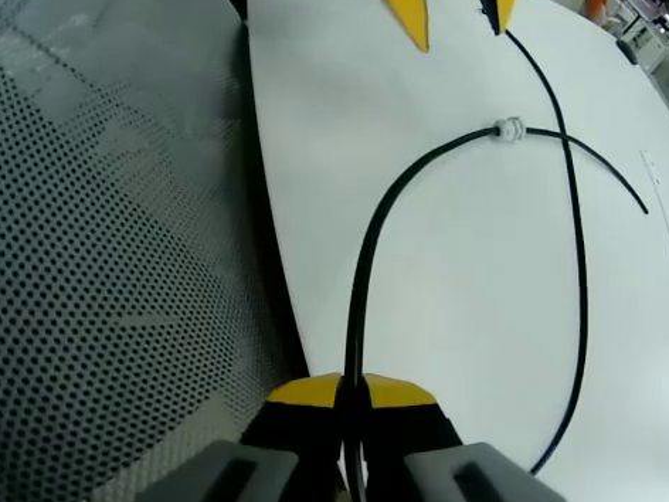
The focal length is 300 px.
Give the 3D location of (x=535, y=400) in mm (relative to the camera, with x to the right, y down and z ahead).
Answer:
(151, 118, 171)

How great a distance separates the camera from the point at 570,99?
0.26 meters

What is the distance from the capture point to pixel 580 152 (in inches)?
9.35

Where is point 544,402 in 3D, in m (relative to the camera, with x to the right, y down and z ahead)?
(0.163, 0.122, 0.171)

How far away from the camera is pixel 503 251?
0.642 feet

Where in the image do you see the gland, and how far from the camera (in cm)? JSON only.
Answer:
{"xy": [509, 129], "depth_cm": 21.7}

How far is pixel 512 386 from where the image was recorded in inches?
6.79

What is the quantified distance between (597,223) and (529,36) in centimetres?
30.8

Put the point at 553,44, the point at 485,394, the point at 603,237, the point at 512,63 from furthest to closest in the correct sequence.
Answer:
the point at 553,44 → the point at 512,63 → the point at 603,237 → the point at 485,394

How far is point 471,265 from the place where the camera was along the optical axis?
7.50 inches

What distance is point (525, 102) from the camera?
241 mm

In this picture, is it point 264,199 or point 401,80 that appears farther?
point 401,80

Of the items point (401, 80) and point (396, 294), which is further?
point (401, 80)

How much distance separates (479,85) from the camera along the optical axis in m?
0.24

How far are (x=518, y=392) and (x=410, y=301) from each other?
0.372ft

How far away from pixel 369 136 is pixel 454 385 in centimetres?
18.3

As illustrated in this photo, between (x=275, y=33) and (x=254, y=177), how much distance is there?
15.7cm

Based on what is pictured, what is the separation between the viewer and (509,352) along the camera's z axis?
0.585 ft
